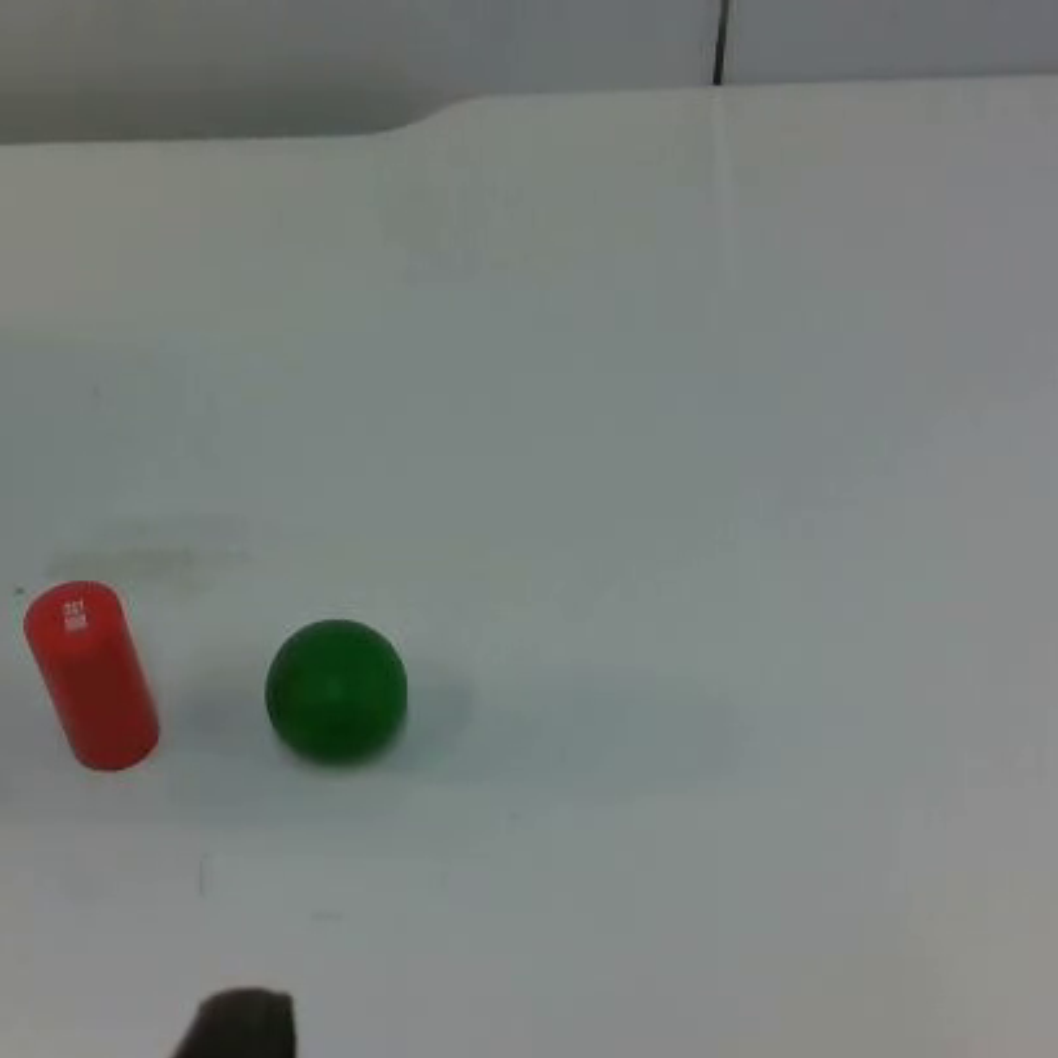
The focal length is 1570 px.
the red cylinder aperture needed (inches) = 1.1
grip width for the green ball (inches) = 1.6
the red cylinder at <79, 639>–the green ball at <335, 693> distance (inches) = 3.0
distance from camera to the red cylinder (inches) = 17.7
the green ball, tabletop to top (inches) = 1.5
